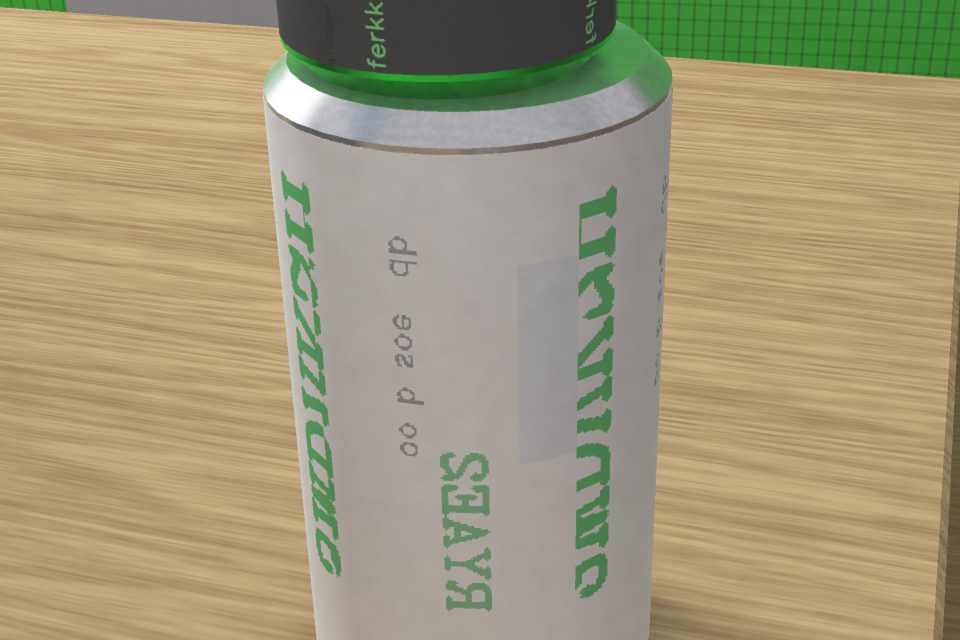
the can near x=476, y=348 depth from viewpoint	21.8 cm
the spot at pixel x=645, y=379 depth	24.0 cm
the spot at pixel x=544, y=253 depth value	21.3 cm
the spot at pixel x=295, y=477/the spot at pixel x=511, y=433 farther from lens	the spot at pixel x=295, y=477
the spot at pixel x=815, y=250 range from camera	44.1 cm
